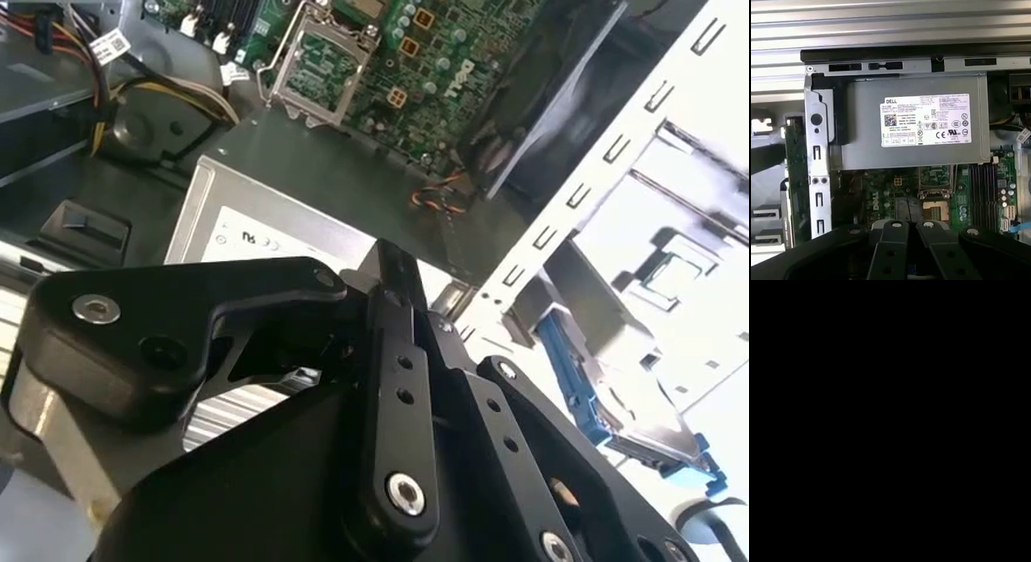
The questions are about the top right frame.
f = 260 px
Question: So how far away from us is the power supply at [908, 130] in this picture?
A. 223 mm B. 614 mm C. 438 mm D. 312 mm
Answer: A

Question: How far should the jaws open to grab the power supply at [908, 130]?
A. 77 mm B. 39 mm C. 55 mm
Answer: A

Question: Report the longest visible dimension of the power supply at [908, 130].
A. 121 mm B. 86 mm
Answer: A

